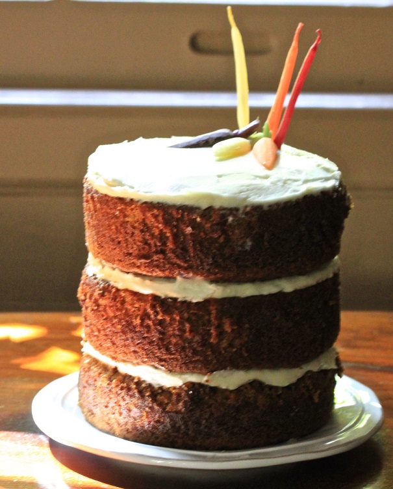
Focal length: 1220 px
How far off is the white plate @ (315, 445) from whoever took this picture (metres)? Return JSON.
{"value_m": 0.719}
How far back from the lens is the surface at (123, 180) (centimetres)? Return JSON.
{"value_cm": 71.7}
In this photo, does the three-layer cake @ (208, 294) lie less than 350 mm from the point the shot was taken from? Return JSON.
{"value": false}
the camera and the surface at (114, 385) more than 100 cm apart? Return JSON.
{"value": false}
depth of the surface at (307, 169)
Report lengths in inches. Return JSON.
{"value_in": 29.2}
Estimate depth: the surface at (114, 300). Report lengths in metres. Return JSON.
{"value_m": 0.732}
